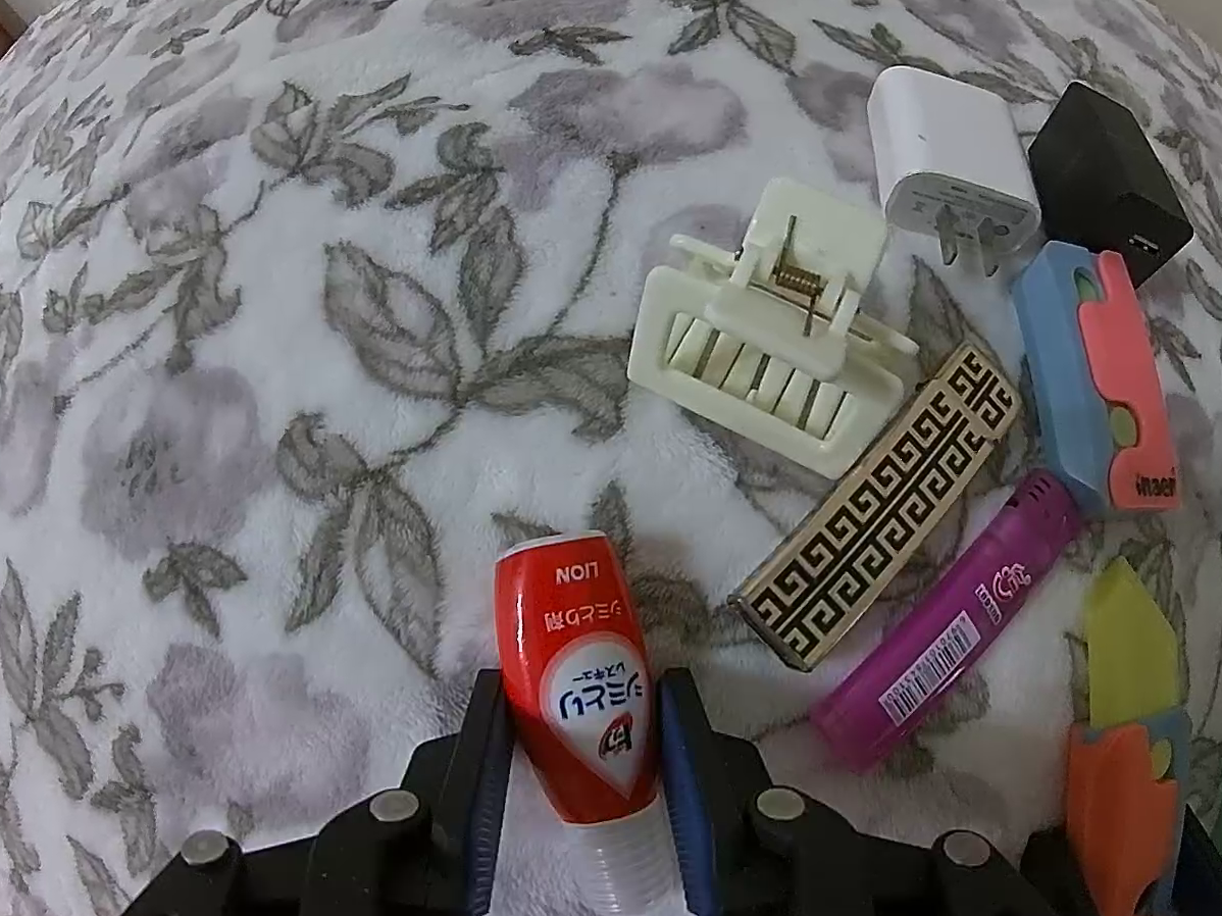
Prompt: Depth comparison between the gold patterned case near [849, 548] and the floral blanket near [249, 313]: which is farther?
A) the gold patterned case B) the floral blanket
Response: B)

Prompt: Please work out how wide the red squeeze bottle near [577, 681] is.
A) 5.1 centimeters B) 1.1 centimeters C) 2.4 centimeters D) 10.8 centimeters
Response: C)

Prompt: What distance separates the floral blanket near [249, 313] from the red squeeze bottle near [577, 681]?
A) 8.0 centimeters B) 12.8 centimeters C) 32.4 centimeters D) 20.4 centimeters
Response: B)

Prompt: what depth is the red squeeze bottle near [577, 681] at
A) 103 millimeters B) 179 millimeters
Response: A)

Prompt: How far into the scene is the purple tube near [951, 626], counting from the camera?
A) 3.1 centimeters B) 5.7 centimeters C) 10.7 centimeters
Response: C)

